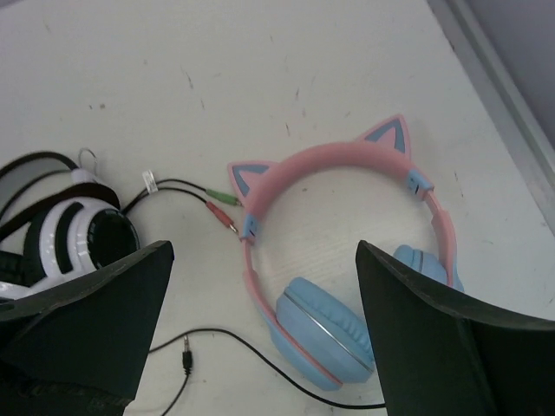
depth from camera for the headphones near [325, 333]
Roughly 22.8 cm
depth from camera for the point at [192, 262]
Roughly 33.8 cm
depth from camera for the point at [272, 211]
Roughly 33.6 cm
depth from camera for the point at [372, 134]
Roughly 31.3 cm
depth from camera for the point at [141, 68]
Roughly 40.5 cm
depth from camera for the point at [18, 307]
Roughly 7.7 cm
